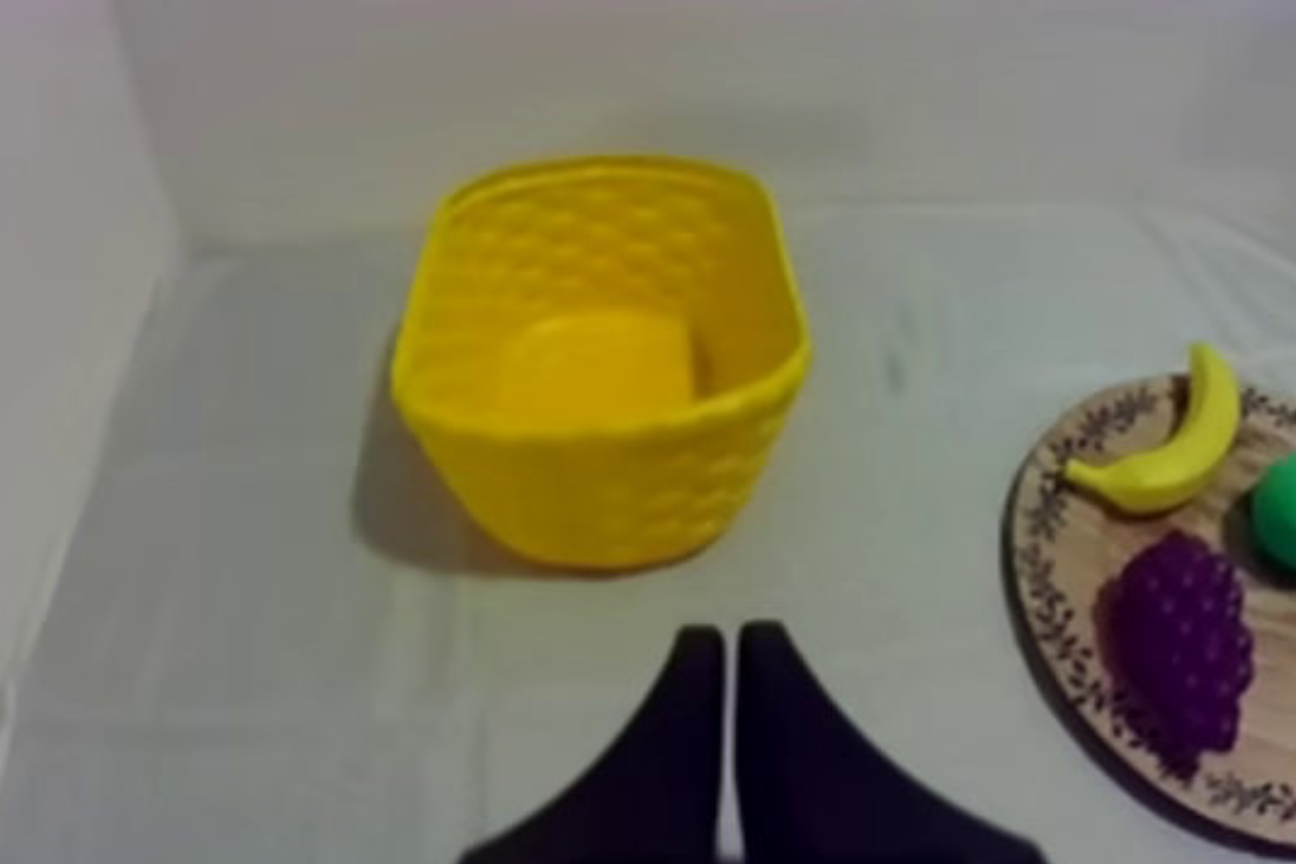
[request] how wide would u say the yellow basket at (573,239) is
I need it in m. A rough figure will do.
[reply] 0.19 metres
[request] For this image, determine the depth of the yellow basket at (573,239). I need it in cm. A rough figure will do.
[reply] 57 centimetres
